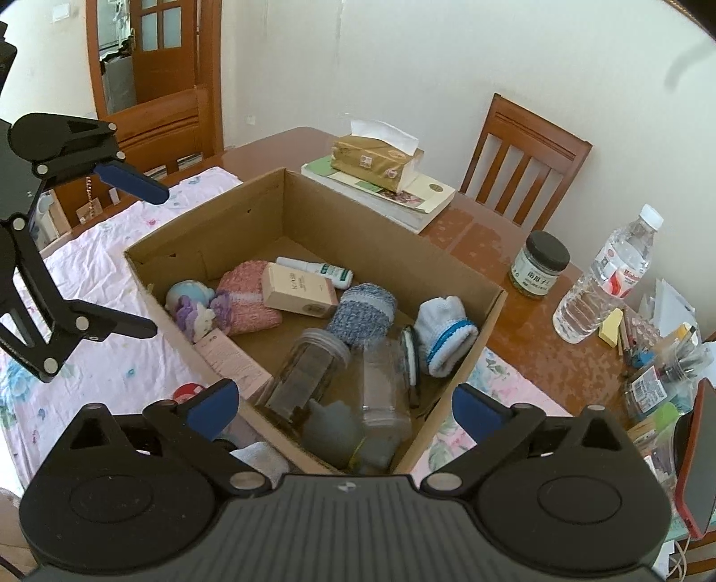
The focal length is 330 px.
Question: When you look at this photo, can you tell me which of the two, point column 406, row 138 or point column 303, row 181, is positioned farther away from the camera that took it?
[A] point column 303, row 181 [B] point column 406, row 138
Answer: B

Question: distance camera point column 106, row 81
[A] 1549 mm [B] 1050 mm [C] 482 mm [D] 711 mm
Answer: A

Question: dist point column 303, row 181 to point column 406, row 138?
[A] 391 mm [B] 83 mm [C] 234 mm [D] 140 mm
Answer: C

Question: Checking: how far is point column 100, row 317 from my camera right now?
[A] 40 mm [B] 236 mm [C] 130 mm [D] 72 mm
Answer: C

